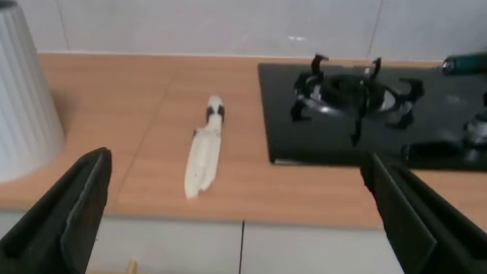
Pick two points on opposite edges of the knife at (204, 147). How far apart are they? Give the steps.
Actual size ≈ 4.2 cm
Edges: (191, 145), (218, 150)
Apparent size = √((218 - 191)² + (150 - 145)²) = 27 px
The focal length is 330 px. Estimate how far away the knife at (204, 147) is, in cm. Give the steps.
Distance from the camera = focal length × actual size / apparent size = 330 × 4.2 / 27 = 51.3 cm
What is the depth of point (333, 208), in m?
0.428
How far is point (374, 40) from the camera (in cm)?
86.5
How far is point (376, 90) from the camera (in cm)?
65.2
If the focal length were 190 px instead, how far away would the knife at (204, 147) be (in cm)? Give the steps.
Distance from the camera = focal length × actual size / apparent size = 190 × 4.2 / 27 = 29.6 cm
